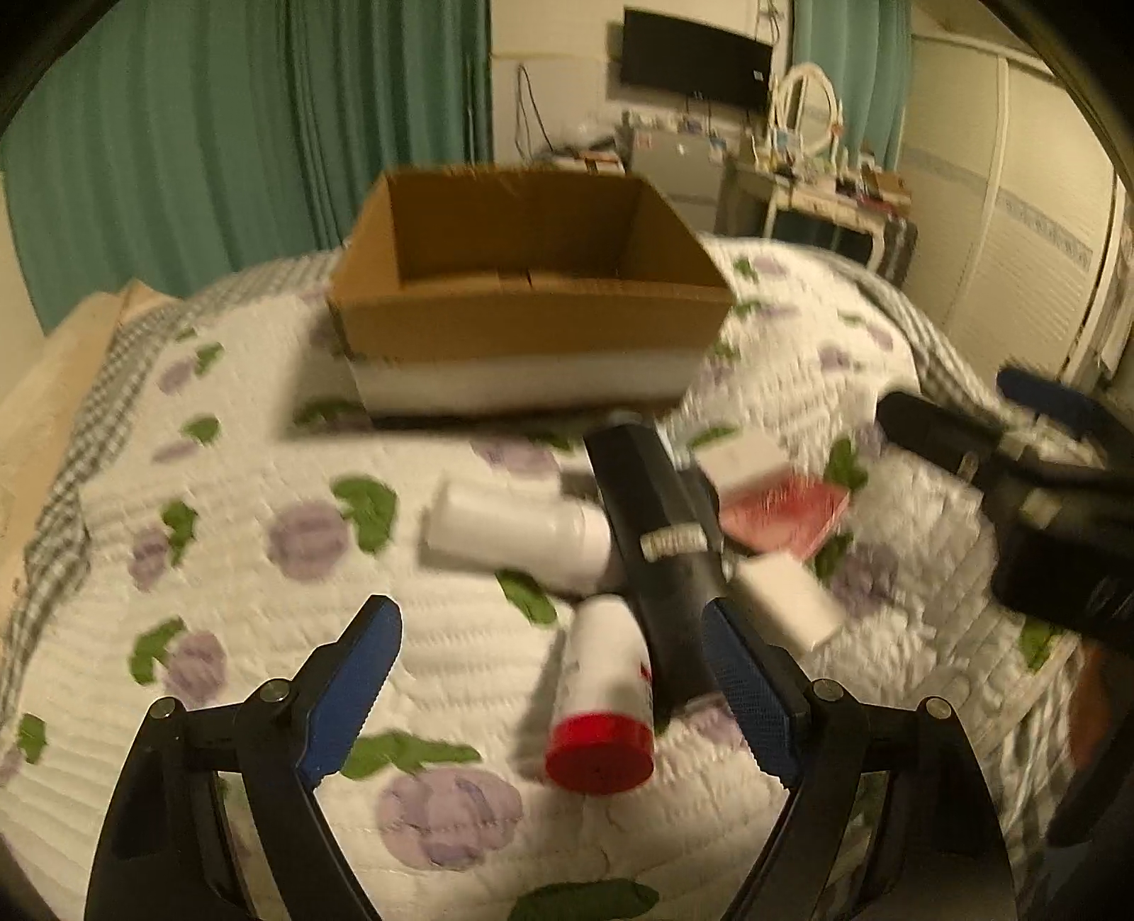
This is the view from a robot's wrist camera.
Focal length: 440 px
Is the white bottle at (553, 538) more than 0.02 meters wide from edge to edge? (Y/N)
Y
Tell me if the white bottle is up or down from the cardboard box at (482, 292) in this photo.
down
